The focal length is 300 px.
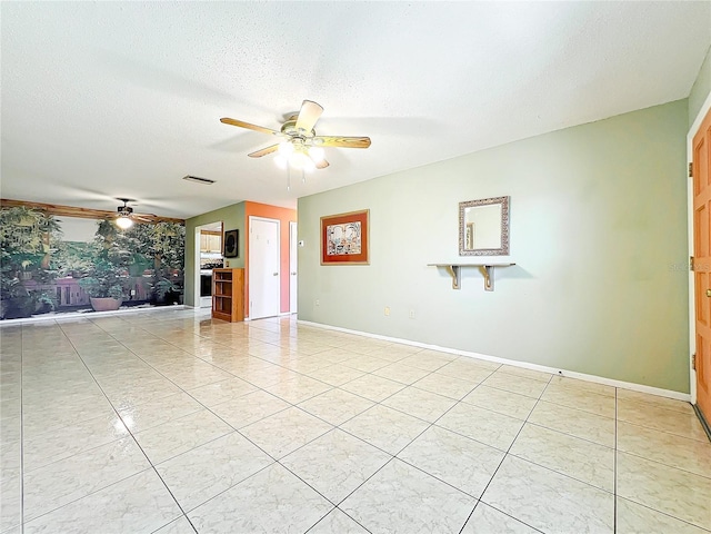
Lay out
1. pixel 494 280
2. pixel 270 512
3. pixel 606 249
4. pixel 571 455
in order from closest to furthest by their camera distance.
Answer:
pixel 270 512 → pixel 571 455 → pixel 606 249 → pixel 494 280

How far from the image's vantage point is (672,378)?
7.94ft

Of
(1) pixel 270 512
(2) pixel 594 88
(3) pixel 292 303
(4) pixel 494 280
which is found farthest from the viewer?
(3) pixel 292 303

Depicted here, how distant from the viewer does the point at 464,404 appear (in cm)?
231

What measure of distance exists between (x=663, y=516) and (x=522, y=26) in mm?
2434

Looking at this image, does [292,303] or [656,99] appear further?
[292,303]

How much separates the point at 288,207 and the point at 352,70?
4906 mm

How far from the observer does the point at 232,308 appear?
595 cm

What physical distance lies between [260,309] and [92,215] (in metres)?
4.37

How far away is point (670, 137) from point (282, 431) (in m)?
3.69

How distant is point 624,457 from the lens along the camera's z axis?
1.67m

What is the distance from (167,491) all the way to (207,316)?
19.3 feet

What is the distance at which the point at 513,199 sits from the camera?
3.19 m

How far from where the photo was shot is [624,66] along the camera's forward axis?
6.61 ft

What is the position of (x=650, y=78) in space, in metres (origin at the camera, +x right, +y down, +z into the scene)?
(2.08, -1.33, 2.14)

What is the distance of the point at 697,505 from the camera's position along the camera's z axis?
4.37 feet

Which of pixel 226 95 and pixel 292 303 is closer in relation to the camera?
pixel 226 95

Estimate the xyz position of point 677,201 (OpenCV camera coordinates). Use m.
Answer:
(2.56, -0.52, 2.41)

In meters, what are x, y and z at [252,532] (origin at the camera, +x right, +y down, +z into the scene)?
(-0.40, 1.04, 1.18)

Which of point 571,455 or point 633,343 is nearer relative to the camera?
point 571,455

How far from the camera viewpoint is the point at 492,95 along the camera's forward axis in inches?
91.9

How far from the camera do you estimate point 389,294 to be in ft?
14.2

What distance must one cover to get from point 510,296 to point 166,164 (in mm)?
4437
